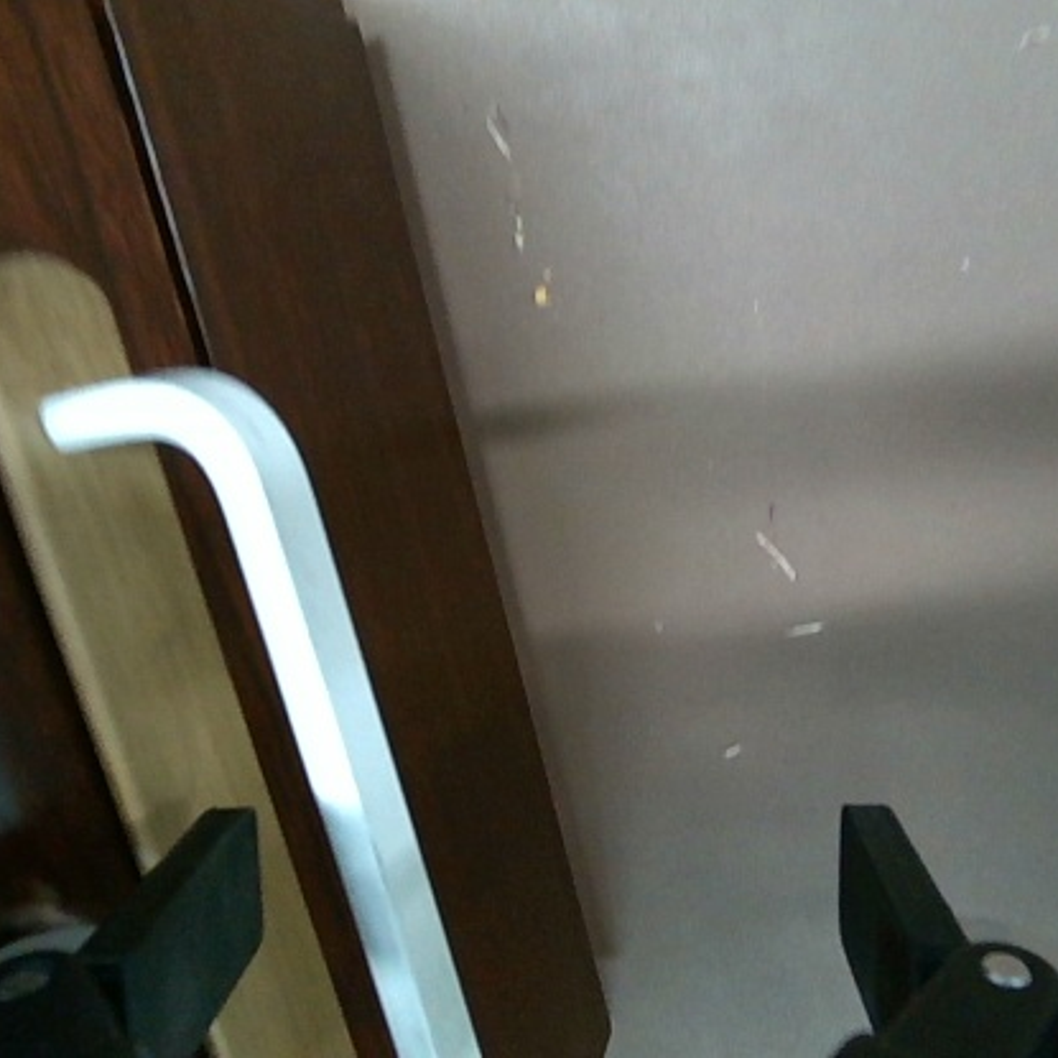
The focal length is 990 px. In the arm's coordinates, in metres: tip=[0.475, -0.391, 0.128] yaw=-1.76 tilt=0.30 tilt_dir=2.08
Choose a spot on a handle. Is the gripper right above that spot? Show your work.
Handle: at (302, 602)
Going straight down, the gripper lands at: (685, 538)
Offset right in the picture ≈ -0.031 m
Offset up in the picture ≈ 0.046 m (measured in the arm's xy plane; from this camera angle, the point appears below the landing spot)
Picture right, in the arm's axes = (cos(yaw), sin(yaw)) = (cos(-1.76), sin(-1.76)) = (-0.188, -0.982)
Picture up, in the arm's axes = (-sin(yaw), cos(yaw)) = (0.982, -0.188)
Move = offset right × picture right + offset up × picture up = -0.031 × (-0.188, -0.982) + 0.046 × (0.982, -0.188) = (0.051, 0.022) m
Goal = tip + move = (0.475, -0.391) + (0.051, 0.022) = (0.526, -0.369) m
Length of the move = √(0.051² + 0.022²) = 0.056 m
Lined up (within 0.02 m)? 0.056 ≥ 0.02, so no
